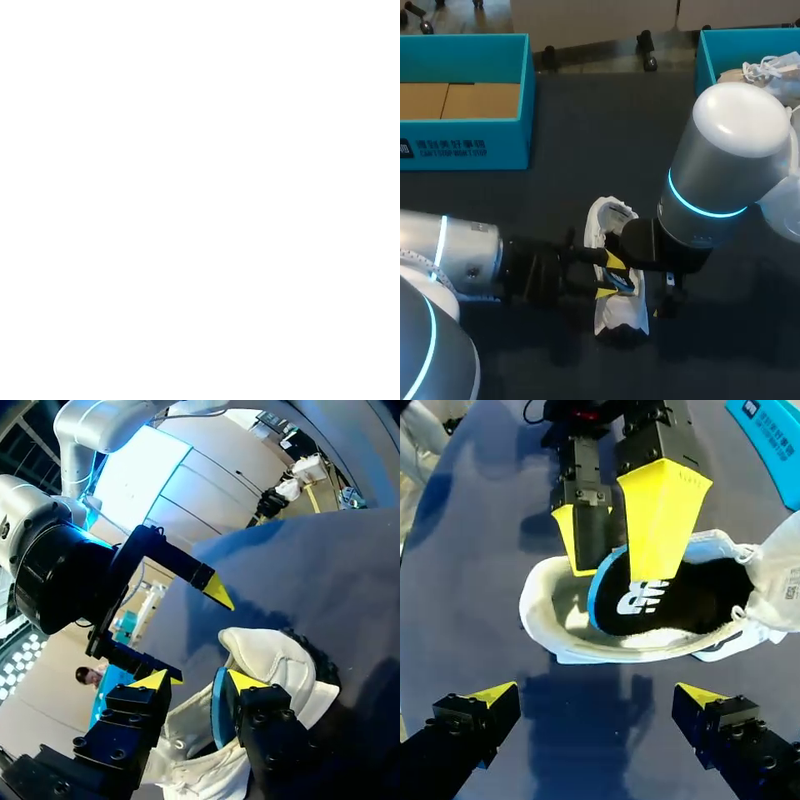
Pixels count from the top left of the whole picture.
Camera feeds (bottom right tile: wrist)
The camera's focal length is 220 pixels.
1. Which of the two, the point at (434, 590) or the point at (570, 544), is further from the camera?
the point at (434, 590)
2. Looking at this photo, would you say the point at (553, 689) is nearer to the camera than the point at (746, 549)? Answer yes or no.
no
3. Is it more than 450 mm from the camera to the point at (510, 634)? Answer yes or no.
no
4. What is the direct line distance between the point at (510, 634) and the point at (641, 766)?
207 mm
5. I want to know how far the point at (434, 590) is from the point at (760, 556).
330 mm
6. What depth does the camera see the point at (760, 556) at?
114 mm
